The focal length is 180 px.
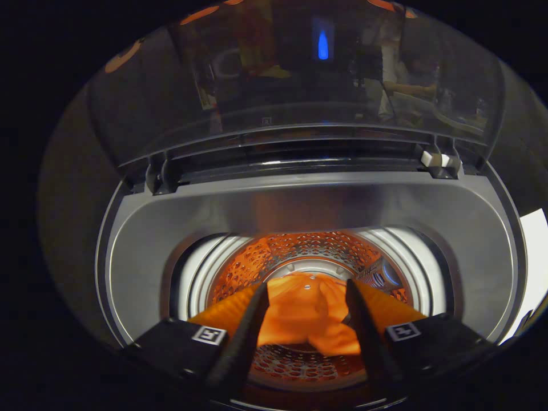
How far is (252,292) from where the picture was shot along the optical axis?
13.1 cm

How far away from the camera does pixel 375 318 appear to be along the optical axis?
0.232 feet

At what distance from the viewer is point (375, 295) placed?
10.1 cm

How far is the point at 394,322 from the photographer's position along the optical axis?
61 millimetres

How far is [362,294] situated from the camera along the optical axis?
0.107 m

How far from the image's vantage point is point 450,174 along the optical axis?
0.095m

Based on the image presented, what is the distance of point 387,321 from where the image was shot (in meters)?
0.064

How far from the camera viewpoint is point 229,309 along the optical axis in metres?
0.100

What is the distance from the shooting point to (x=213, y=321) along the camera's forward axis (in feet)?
0.268
